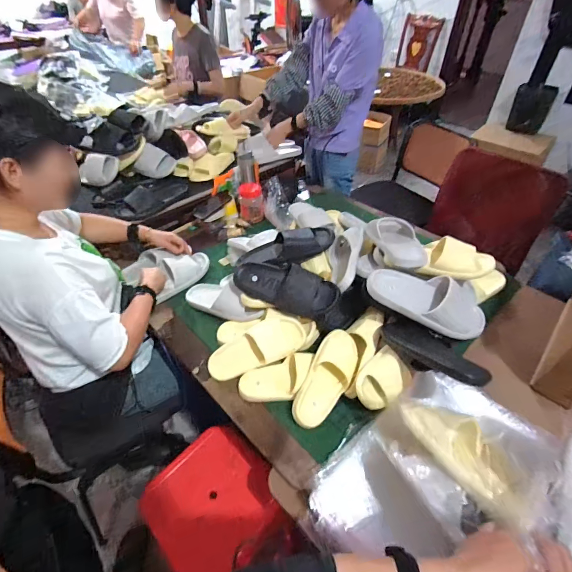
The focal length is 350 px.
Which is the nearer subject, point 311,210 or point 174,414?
point 311,210

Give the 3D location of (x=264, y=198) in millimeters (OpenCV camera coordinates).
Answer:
(-80, -327, 1284)

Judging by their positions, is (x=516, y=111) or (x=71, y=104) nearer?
(x=71, y=104)

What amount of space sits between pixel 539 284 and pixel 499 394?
0.482 m

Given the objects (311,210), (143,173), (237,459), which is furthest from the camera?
(143,173)

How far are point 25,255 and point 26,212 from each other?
0.124 m

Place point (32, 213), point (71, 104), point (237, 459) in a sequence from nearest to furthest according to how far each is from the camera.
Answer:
1. point (32, 213)
2. point (237, 459)
3. point (71, 104)

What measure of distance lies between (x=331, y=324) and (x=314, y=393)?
0.185 metres

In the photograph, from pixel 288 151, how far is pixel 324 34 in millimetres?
407

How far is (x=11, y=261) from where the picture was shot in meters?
0.676

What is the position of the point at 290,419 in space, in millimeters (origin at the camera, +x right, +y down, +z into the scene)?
(9, 296, 764)

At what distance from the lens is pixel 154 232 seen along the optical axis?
1070 mm

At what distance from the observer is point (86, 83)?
184.0 centimetres

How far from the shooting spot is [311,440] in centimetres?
73.0

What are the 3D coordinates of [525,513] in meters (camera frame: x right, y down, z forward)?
(0.338, 0.320, 0.486)

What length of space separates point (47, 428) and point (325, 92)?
137.8cm

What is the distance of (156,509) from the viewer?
0.829 m

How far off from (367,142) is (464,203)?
1116mm

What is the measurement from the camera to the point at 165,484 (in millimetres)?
849

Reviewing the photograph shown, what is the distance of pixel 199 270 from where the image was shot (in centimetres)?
109.5

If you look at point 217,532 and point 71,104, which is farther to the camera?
point 71,104

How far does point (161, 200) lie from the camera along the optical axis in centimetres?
120.1

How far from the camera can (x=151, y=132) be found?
1.294 metres
